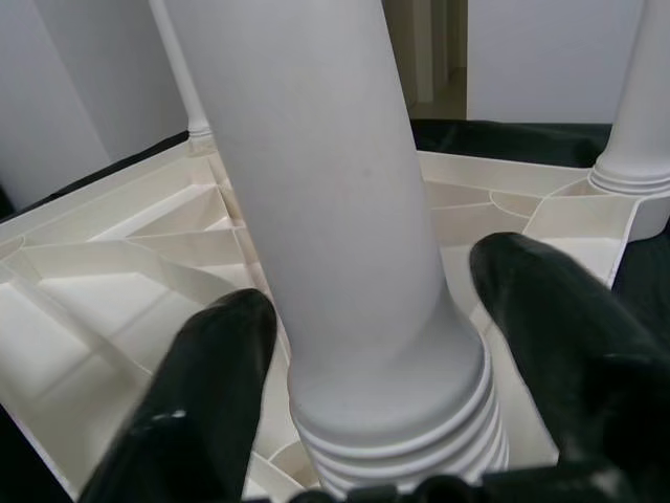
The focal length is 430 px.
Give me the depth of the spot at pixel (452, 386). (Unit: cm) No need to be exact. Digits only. 8
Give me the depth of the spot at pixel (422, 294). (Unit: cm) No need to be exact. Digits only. 9
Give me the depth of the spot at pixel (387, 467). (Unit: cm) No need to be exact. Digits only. 8
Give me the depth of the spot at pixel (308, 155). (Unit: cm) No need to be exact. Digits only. 7
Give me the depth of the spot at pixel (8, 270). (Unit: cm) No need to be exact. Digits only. 30
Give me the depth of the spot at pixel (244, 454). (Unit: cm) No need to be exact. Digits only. 7
